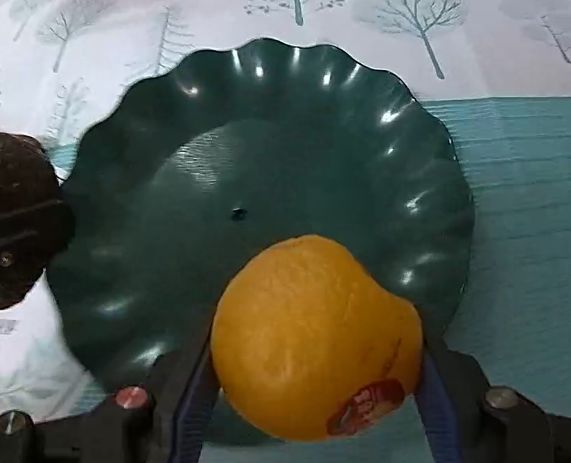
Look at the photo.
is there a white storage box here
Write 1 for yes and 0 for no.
0
